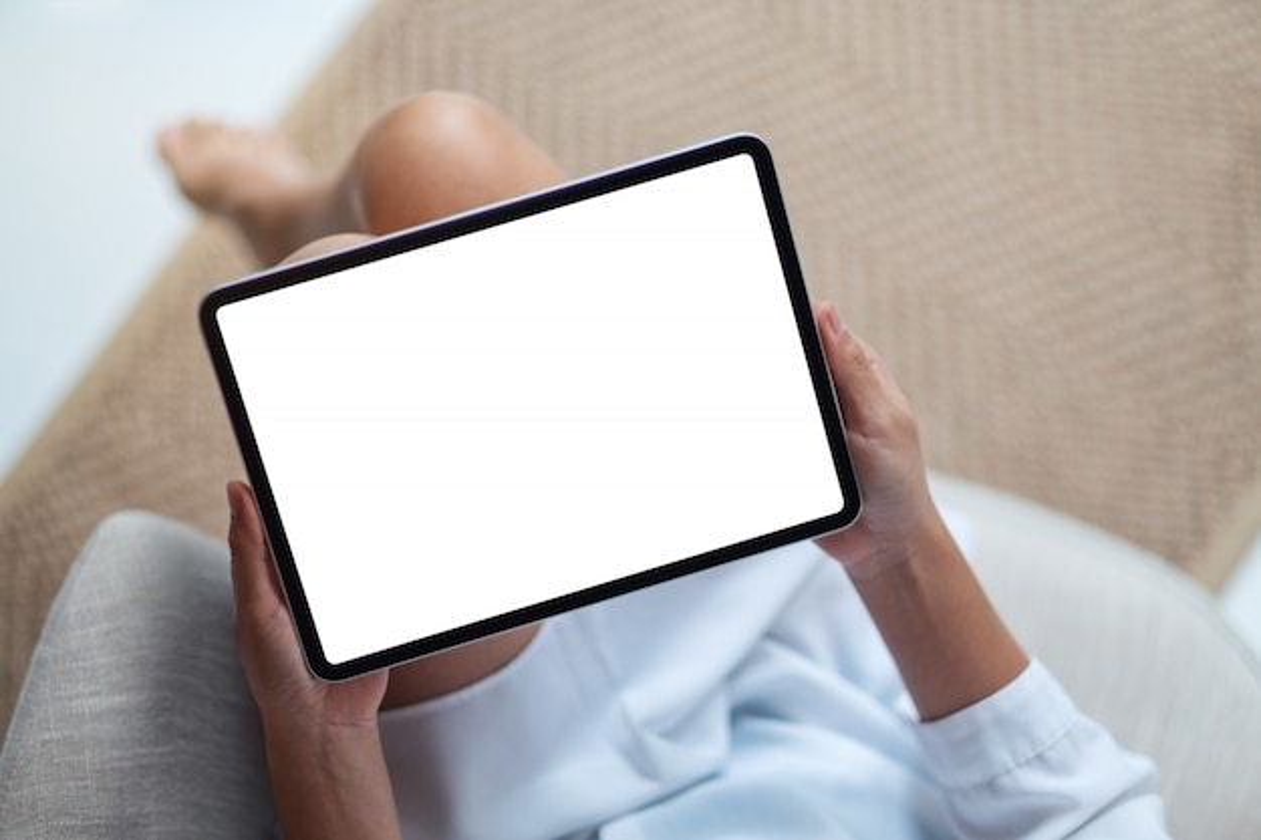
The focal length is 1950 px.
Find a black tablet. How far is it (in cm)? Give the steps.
Position in the image: (534, 407)
Endpoints: (256, 492), (812, 323)
Span in pixels = √((812 - 256)² + (492 - 323)²) = 581 px
Physical span ≈ 24.6 cm
Distance from the camera = focal length · physical span / span in pixels = 1950 · 24.6 / 581 = 82.6 cm
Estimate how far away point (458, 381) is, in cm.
82.1
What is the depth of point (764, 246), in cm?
82.5
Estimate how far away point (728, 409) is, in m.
0.83
